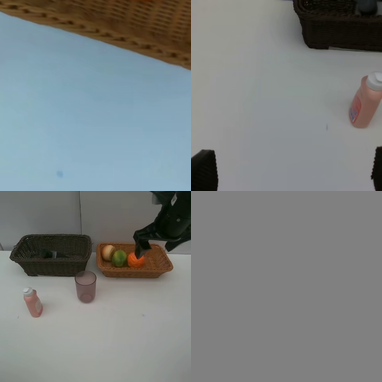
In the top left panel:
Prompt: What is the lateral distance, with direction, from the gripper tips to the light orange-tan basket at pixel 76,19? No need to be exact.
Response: 1 centimeter left.

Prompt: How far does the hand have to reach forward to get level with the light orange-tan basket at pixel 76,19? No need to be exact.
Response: About 16 centimeters.

